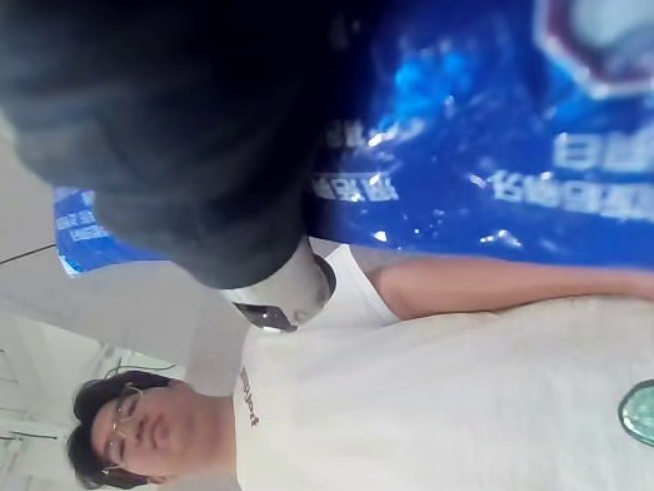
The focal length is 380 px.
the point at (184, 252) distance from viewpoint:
7.4 cm.
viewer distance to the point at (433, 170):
7.4 cm.
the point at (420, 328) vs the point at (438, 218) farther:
The point at (420, 328).
